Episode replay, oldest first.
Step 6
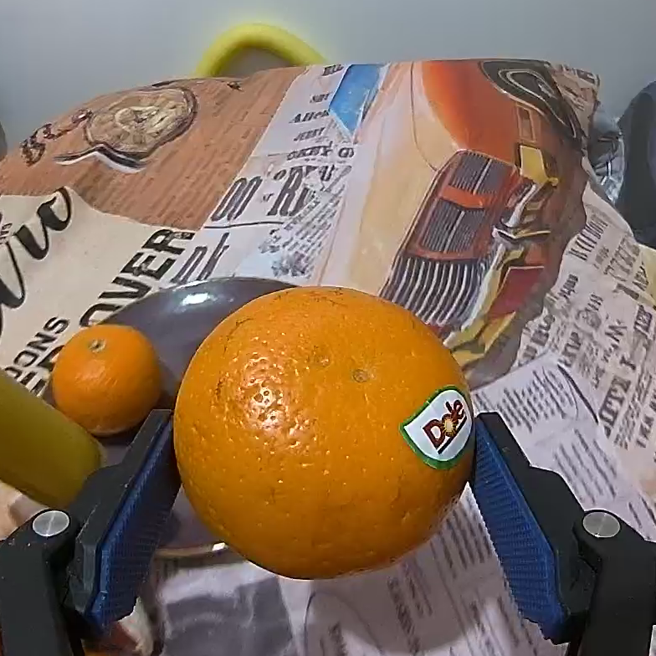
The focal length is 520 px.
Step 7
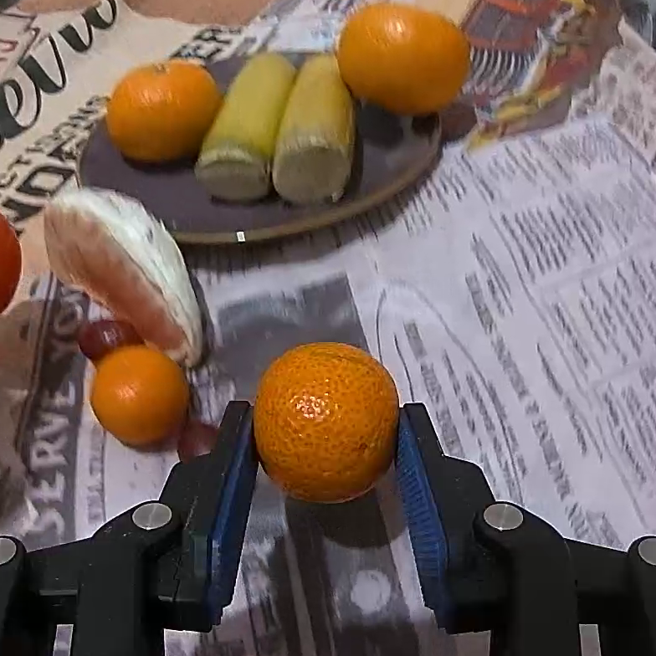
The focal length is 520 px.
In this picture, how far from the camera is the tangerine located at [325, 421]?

0.104 metres

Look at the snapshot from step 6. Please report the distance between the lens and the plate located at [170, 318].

0.324 metres

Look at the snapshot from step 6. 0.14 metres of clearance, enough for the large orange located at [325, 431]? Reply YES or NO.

YES

